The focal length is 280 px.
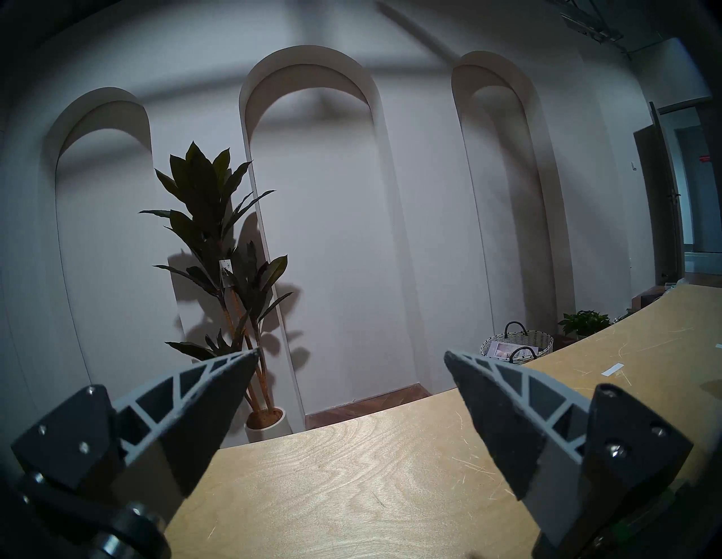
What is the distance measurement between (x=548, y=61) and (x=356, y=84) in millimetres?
1693

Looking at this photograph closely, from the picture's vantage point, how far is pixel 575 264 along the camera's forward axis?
1.92 metres

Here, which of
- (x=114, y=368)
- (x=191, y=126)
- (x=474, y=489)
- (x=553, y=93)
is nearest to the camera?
(x=474, y=489)

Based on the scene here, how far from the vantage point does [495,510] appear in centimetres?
18.3

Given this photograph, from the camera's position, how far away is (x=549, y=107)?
1813 mm

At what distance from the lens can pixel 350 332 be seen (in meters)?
1.76

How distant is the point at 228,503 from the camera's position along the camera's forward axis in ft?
0.77

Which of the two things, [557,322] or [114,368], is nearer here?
[114,368]

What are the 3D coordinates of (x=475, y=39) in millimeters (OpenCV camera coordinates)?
(866, -1721, 1661)

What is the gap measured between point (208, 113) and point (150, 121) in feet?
1.06

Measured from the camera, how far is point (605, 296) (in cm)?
203.7

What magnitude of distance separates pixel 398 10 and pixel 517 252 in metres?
1.92

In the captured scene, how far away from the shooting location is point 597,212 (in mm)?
1957

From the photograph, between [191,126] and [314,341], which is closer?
[191,126]

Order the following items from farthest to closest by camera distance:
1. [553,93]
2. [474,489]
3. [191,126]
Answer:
[553,93], [191,126], [474,489]

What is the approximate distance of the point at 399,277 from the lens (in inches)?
70.79

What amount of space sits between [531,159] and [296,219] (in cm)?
189.0

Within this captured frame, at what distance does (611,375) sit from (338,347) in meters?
1.54

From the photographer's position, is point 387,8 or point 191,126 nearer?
point 191,126

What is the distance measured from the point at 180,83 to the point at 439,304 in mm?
1961

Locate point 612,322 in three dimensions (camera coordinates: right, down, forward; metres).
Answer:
(2.248, 0.392, 2.036)

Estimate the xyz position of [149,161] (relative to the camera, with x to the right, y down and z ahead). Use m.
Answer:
(-1.208, -0.681, 1.433)

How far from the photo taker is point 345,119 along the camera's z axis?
167.7 centimetres
